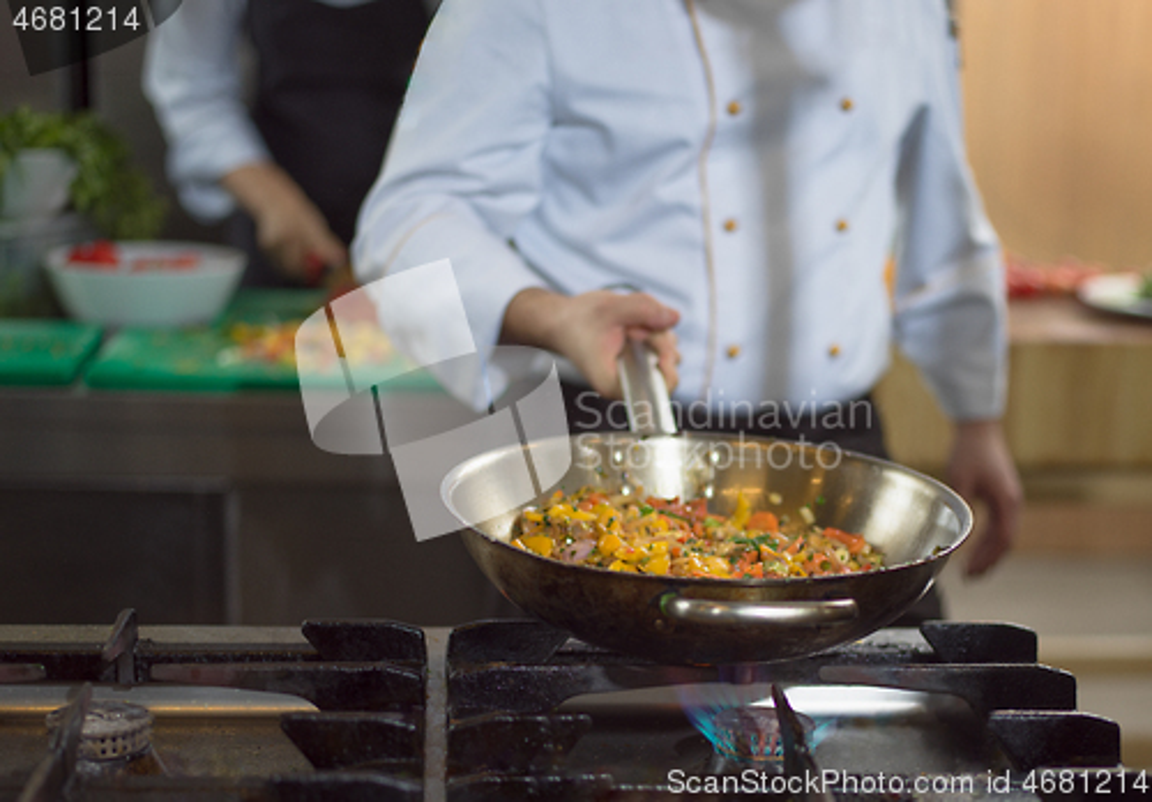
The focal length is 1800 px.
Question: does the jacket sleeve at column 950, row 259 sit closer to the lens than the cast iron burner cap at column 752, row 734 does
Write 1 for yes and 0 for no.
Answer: 0

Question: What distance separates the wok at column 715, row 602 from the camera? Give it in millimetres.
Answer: 1060mm.

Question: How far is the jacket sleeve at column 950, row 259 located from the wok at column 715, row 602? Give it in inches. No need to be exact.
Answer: 31in.

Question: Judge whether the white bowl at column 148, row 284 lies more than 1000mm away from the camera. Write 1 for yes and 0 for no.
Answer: 1

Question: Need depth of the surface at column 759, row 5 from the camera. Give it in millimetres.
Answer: 1546mm.

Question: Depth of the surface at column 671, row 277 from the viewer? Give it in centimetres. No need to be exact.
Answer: 156cm.

